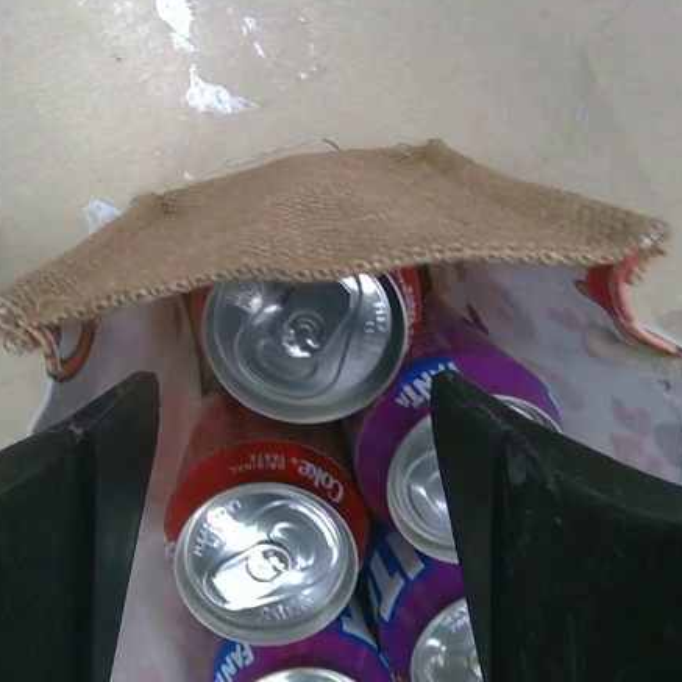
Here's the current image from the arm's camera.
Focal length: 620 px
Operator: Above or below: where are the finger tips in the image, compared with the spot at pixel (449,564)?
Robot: above
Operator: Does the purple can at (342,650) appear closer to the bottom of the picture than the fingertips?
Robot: yes
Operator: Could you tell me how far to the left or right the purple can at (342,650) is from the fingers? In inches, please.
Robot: right: 0.6 inches
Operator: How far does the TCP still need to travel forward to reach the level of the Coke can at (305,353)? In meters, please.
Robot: 0.013 meters
